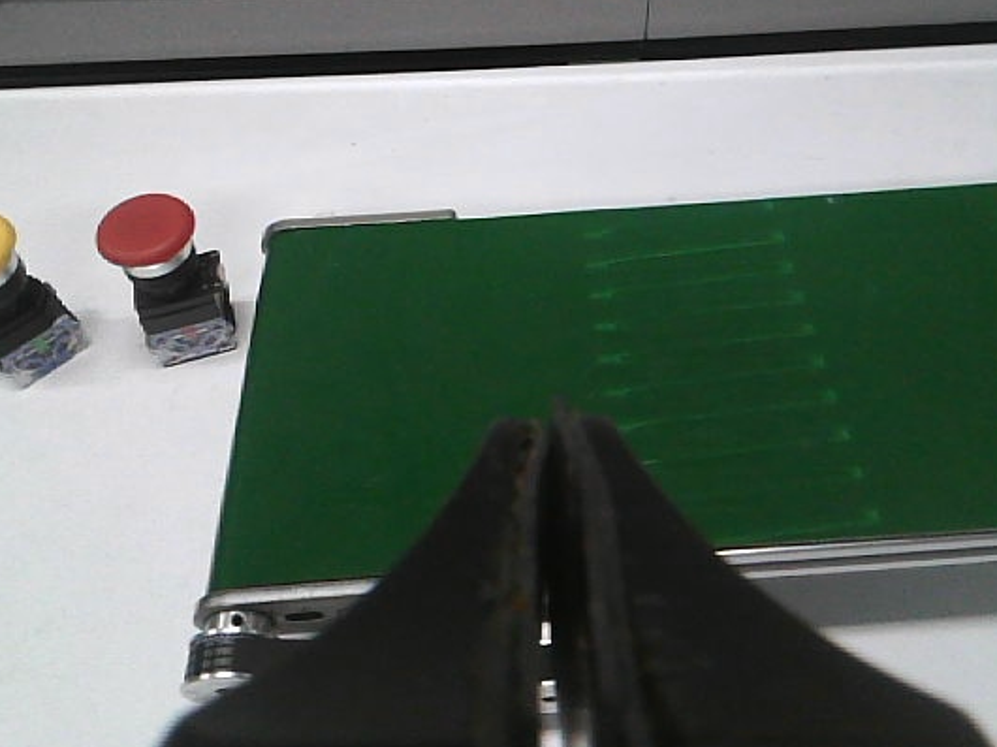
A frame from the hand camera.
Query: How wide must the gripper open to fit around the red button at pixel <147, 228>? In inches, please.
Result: ~1.5 in
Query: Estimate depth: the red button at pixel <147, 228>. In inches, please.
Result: ~14.7 in
